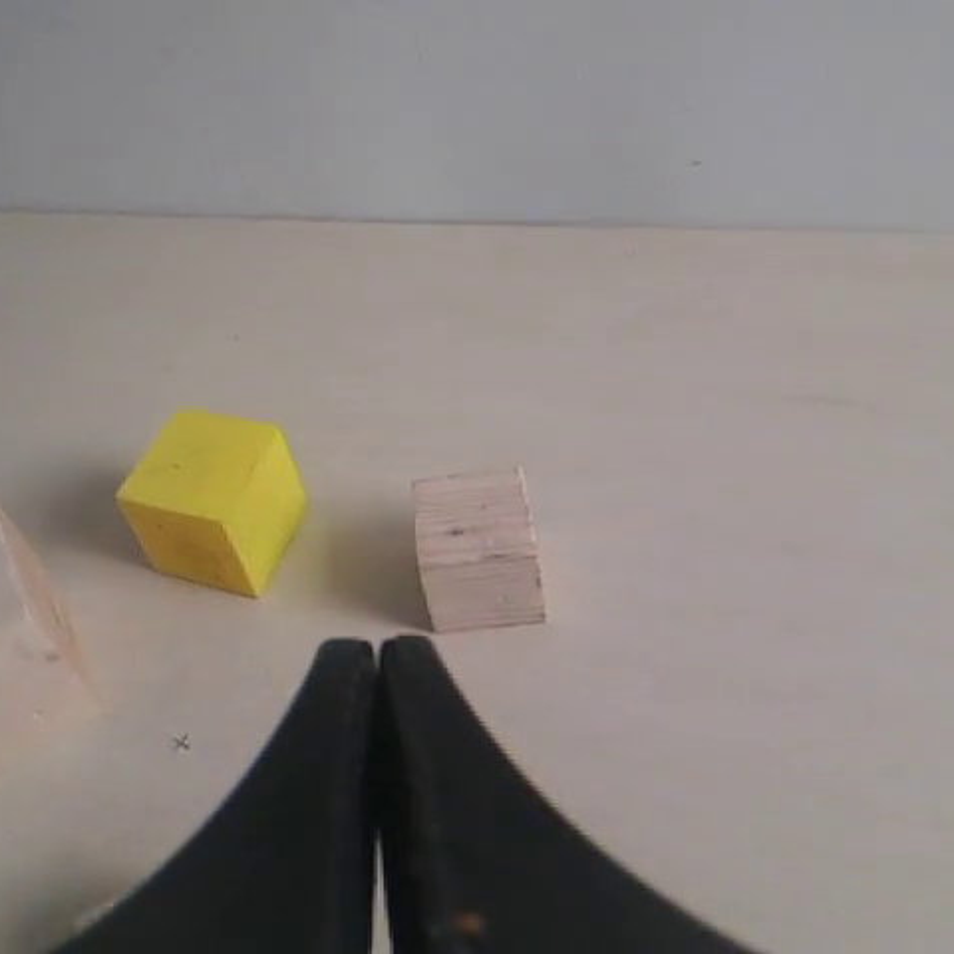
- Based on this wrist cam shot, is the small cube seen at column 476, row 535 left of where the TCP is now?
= no
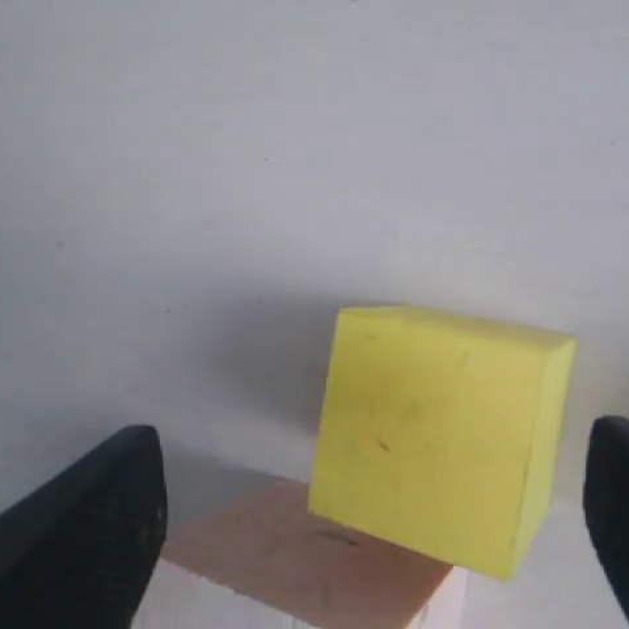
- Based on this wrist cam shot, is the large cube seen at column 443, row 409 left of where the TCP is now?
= no
